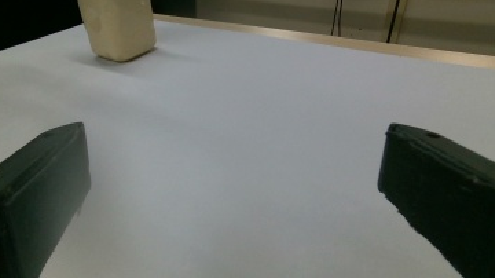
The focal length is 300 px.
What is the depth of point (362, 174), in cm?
21.2
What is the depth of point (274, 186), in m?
0.209
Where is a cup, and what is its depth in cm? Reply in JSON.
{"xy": [114, 0], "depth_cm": 38.8}
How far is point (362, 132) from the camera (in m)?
0.251
